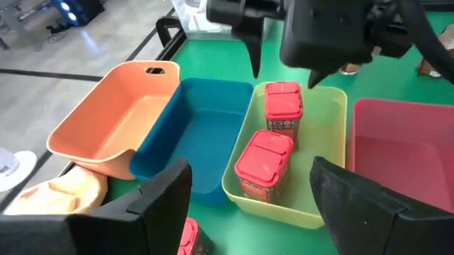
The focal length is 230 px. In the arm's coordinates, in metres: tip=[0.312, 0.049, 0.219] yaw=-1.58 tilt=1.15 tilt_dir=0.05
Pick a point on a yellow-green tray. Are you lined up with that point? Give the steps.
Yellow-green tray: at (330, 106)
Where the gripper would land if lowered straight down: below the picture
Gap right in the picture ≈ 0.126 m
Gap up in the picture ≈ 0.216 m
Picture right, in the arm's axes = (cos(yaw), sin(yaw)) = (cos(-1.58), sin(-1.58)) = (-0.009, -1.000)
Picture up, in the arm's axes = (-sin(yaw), cos(yaw)) = (1.000, -0.009)
Move = gap right × picture right + gap up × picture up = 0.126 × (-0.009, -1.000) + 0.216 × (1.000, -0.009) = (0.215, -0.128) m
Target = tip + move = (0.312, 0.049) + (0.215, -0.128) = (0.527, -0.079) m
Distance to move = √(0.215² + (-0.128)²) = 0.250 m
Lined up (within 0.02 m)? 0.250 ≥ 0.02, so no
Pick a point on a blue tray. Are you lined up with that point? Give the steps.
Blue tray: at (206, 134)
Where the gripper would land if lowered straight down: below the picture
Gap right in the picture ≈ -0.078 m
Gap up in the picture ≈ 0.220 m
Picture right, in the arm's axes = (cos(yaw), sin(yaw)) = (cos(-1.58), sin(-1.58)) = (-0.009, -1.000)
Picture up, in the arm's axes = (-sin(yaw), cos(yaw)) = (1.000, -0.009)
Move = gap right × picture right + gap up × picture up = -0.078 × (-0.009, -1.000) + 0.220 × (1.000, -0.009) = (0.221, 0.076) m
Target = tip + move = (0.312, 0.049) + (0.221, 0.076) = (0.533, 0.125) m
Distance to move = √(0.221² + 0.076²) = 0.234 m
Lined up (within 0.02 m)? 0.234 ≥ 0.02, so no
